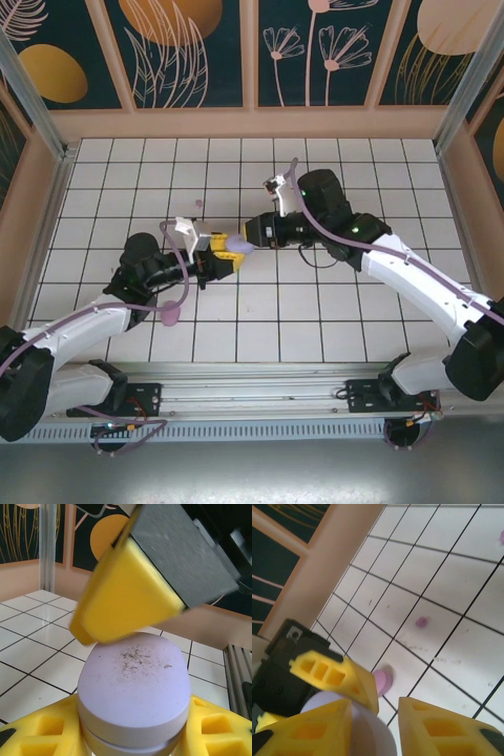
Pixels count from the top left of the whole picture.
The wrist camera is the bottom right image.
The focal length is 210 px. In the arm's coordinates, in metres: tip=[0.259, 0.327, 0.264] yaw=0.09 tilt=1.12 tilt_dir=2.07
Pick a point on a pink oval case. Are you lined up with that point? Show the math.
Pink oval case: at (382, 679)
Spot straight below the gripper: (501, 731)
Gap right in the image ≈ -0.164 m
Gap up in the image ≈ 0.094 m
Image right, in the arm's axes = (cos(yaw), sin(yaw)) = (cos(0.09), sin(0.09)) = (0.996, 0.090)
Image up, in the arm's axes = (-sin(yaw), cos(yaw)) = (-0.090, 0.996)
Move = gap right × image right + gap up × image up = -0.164 × (0.996, 0.090) + 0.094 × (-0.090, 0.996) = (-0.172, 0.079) m
Target = tip + move = (0.259, 0.327) + (-0.172, 0.079) = (0.087, 0.406) m
Length of the move = √((-0.172)² + 0.079²) = 0.189 m
Lined up (within 0.02 m)? 0.189 ≥ 0.02, so no
